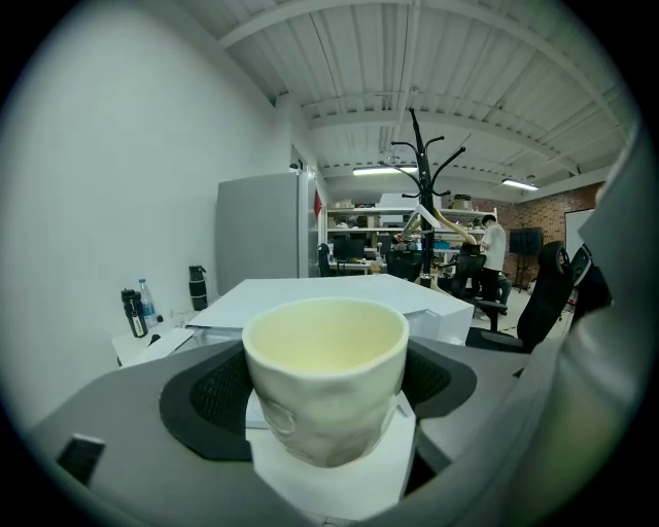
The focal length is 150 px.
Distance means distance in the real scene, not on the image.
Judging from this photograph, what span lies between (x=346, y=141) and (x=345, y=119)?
72.4cm

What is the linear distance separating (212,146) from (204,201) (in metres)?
0.366

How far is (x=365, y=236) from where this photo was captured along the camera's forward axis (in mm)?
3638

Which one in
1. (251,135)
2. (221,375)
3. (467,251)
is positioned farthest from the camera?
(467,251)

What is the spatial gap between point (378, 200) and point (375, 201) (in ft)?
0.253

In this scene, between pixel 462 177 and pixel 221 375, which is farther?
pixel 462 177

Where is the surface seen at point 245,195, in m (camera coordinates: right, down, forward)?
(-0.437, -0.353, 0.739)

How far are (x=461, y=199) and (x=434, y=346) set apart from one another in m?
4.066

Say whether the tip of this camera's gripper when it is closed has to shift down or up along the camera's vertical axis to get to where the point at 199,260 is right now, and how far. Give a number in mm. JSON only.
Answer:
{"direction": "up", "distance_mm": 54}

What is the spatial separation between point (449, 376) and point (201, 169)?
1.144 meters

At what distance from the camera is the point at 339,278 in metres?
0.443

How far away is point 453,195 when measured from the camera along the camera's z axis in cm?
288.3

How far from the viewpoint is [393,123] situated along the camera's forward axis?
1540 millimetres

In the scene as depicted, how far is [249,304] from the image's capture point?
0.239 metres

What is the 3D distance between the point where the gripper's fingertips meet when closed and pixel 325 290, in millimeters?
213

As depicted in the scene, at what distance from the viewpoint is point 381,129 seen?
191.9 cm

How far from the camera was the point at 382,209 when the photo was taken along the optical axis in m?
3.160

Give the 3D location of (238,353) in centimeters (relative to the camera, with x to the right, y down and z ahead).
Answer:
(-4.4, 4.6, 6.4)

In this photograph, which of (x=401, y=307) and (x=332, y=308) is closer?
(x=332, y=308)

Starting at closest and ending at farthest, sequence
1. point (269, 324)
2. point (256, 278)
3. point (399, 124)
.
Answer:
point (269, 324)
point (256, 278)
point (399, 124)

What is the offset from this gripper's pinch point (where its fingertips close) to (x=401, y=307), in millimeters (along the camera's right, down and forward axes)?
(108, 20, 116)

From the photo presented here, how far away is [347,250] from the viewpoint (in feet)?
10.262

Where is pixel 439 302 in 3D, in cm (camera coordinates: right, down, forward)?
(19.7, 7.3, 23.6)

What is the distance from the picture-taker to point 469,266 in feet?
6.152

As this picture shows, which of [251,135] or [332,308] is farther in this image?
[251,135]

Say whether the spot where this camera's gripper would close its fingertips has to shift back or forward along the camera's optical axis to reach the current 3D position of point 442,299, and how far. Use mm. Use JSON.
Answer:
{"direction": "forward", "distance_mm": 138}
